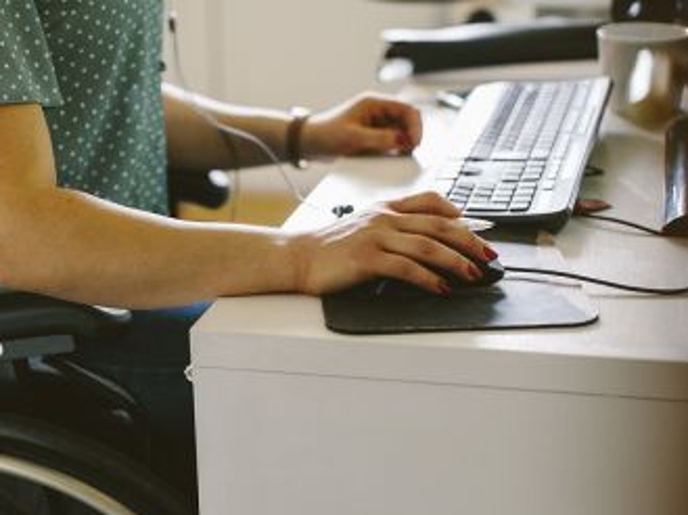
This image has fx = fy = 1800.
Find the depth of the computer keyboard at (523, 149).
5.7 ft
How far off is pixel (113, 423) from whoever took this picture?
5.4 ft
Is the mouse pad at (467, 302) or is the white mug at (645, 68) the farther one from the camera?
The white mug
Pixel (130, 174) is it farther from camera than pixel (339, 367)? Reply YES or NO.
YES
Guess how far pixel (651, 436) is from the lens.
4.4 ft
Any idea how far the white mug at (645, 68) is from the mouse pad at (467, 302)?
1.9 ft
